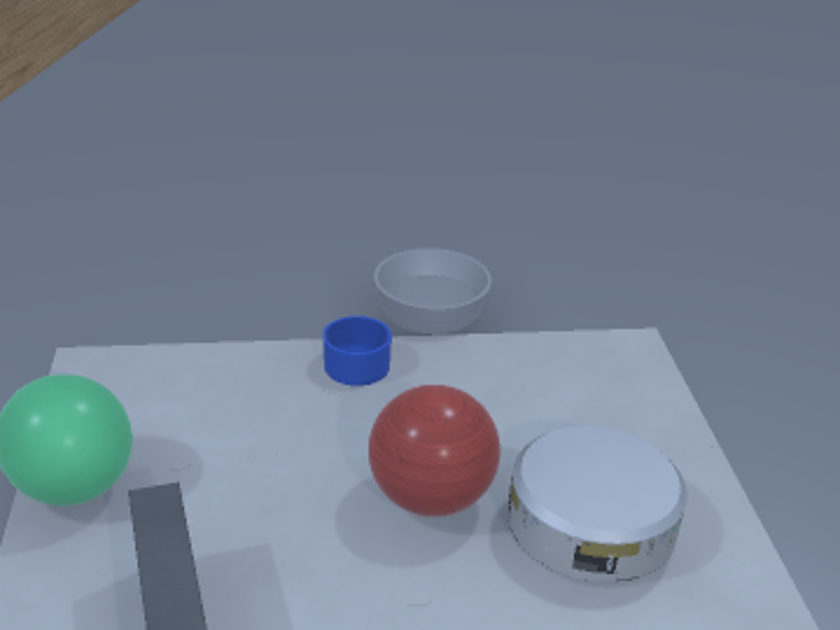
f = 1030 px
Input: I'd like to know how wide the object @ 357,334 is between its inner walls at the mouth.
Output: 3.8 cm
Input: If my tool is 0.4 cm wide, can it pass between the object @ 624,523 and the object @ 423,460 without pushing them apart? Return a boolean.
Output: true
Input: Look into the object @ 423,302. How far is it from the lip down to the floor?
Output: 1.7 cm
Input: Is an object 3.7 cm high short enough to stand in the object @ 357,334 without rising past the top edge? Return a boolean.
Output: false
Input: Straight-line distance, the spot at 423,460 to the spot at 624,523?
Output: 9.7 cm
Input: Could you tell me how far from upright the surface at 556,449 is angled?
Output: 89°
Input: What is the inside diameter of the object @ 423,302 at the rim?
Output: 7.2 cm
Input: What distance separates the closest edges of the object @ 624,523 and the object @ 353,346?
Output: 12.0 cm
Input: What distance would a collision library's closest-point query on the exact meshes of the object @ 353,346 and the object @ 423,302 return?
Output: 2.6 cm
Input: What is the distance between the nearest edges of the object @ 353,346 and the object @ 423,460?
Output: 7.2 cm
